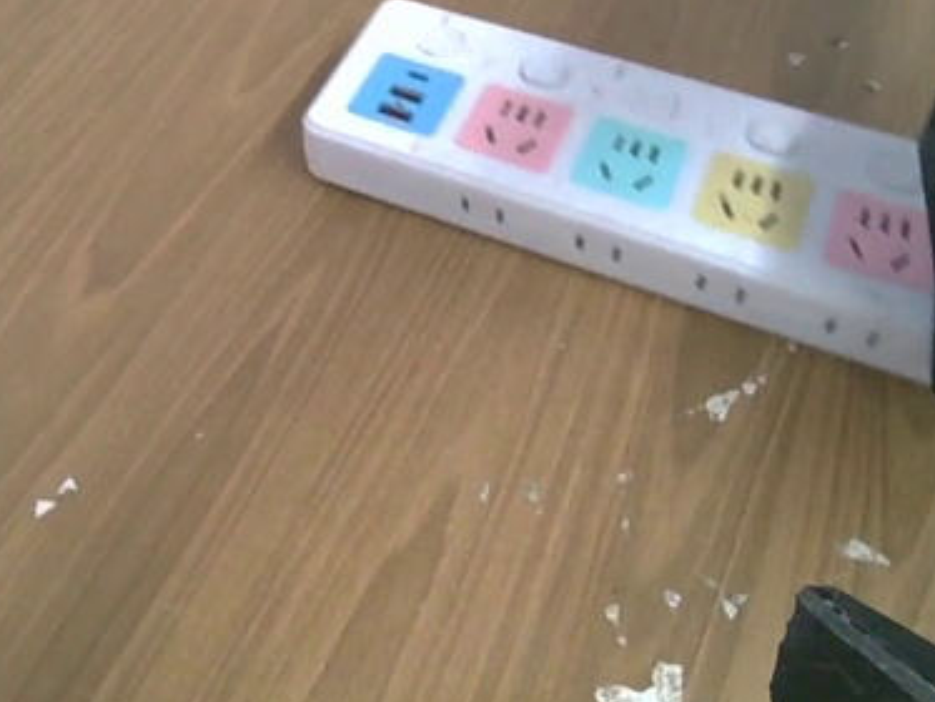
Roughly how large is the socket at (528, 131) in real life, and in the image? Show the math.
Real span ≈ 3.3 cm
Edge pixels: (473, 113), (561, 142)
Span in the image = sqrt((561 - 473)^2 + (142 - 113)^2) = 93 px
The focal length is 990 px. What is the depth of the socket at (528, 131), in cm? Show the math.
Distance = focal length * real span / span in the image = 990 * 3.3 / 93 = 35.1 cm
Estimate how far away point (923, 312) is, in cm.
29.7
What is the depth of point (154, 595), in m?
0.290
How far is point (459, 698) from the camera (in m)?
0.270
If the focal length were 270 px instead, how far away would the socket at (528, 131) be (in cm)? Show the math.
Distance = focal length * real span / span in the image = 270 * 3.3 / 93 = 9.6 cm
